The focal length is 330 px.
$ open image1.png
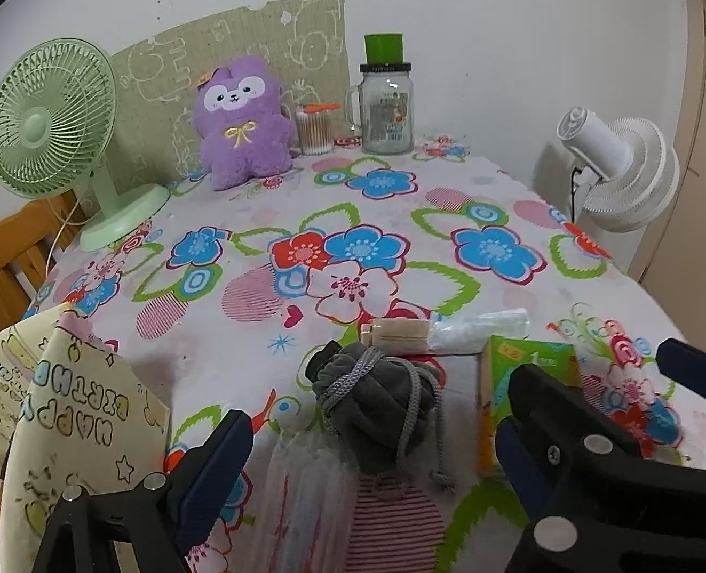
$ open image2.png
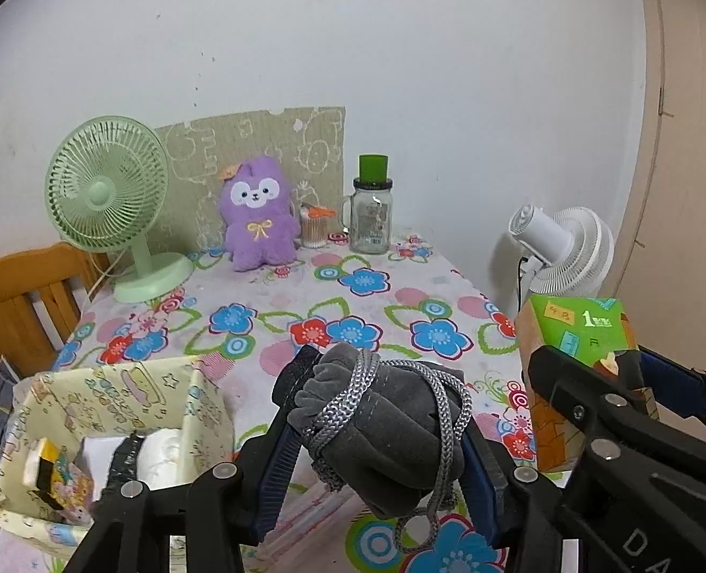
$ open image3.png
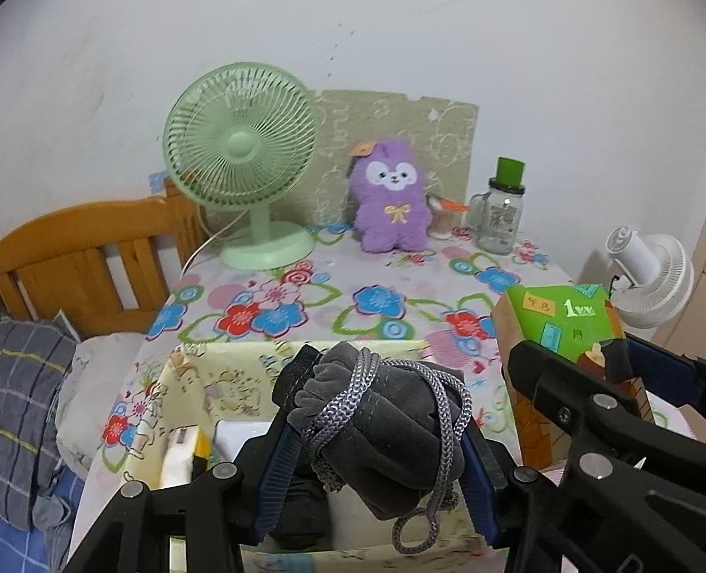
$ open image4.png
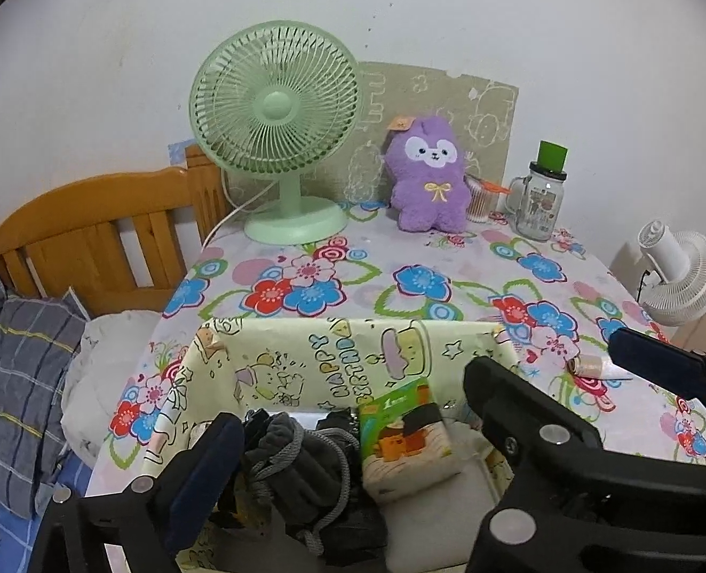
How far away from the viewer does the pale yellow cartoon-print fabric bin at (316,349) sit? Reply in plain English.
About 7.9 in from the camera.
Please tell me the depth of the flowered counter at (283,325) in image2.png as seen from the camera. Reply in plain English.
The depth is 17.1 in.
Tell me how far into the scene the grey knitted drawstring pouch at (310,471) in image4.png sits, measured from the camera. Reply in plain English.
It's roughly 5.6 in from the lens.
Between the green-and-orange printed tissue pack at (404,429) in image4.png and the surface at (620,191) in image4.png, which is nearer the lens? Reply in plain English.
The closer one is the green-and-orange printed tissue pack at (404,429) in image4.png.
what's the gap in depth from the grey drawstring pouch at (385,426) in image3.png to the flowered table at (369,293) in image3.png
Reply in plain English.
15.1 in more distance.
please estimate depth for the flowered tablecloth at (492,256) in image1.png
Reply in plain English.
That's 10.0 in.
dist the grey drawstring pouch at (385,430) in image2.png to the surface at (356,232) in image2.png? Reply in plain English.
Estimated: 21.6 in.
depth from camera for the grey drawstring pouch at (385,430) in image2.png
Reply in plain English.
Somewhere near 3.3 in.
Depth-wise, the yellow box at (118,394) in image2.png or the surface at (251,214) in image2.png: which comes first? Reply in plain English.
It's the yellow box at (118,394) in image2.png.
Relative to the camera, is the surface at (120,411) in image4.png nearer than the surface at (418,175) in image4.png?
yes
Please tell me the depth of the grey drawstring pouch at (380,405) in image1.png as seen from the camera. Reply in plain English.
Roughly 5.3 in from the viewpoint.
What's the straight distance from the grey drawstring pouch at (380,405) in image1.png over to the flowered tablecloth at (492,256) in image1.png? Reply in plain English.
The distance is about 7.0 in.
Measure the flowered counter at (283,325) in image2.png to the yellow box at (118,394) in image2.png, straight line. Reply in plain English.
It's about 9.6 in.
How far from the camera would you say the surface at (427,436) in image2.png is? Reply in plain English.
Estimated at 3.3 in.
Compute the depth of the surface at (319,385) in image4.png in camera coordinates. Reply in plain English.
That's 8.5 in.
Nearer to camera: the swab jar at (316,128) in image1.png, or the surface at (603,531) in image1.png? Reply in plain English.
That's the surface at (603,531) in image1.png.
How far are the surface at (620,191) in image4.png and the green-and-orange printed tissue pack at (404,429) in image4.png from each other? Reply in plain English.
Looks like 34.3 in.
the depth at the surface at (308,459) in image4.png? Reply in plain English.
Maybe 5.8 in.
